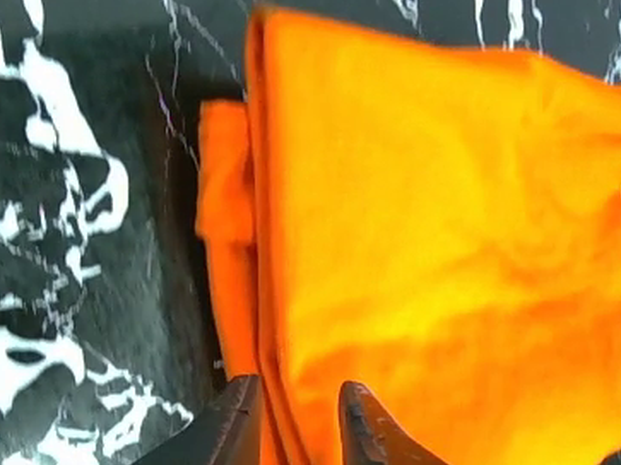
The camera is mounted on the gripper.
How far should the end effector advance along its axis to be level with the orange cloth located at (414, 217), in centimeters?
about 8.3 cm
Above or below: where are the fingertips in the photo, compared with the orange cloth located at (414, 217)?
below
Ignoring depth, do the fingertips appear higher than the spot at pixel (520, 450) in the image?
yes
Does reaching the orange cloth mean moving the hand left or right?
right
